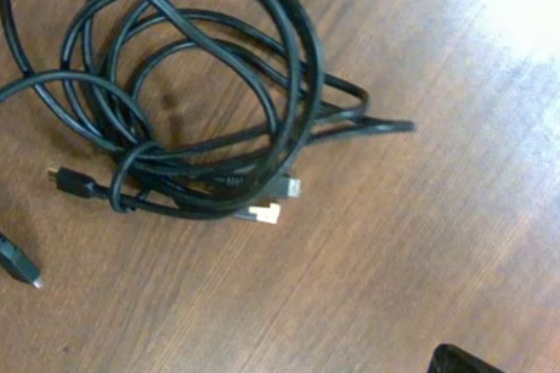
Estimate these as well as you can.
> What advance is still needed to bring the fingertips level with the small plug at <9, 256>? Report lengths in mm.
151 mm or so.
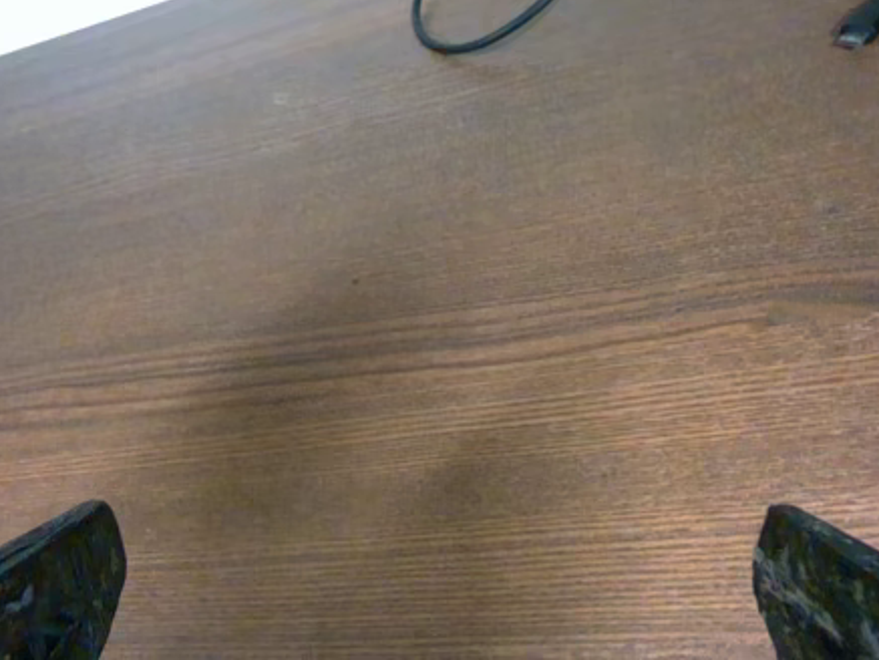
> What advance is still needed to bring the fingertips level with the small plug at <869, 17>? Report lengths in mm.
263 mm or so.
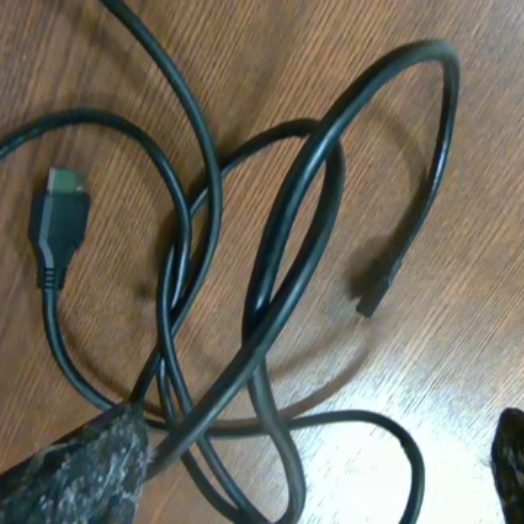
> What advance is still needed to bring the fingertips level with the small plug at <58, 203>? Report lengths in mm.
106 mm or so.
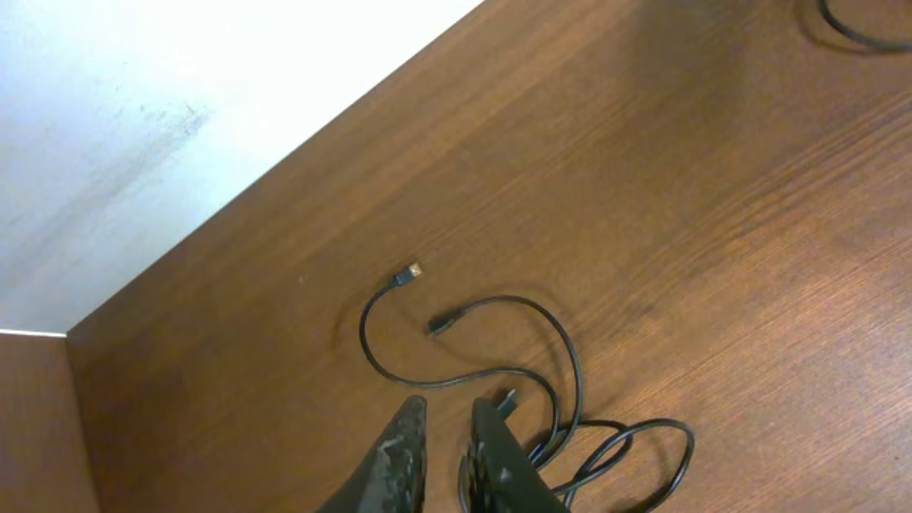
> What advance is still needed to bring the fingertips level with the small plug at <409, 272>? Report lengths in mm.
381 mm or so.
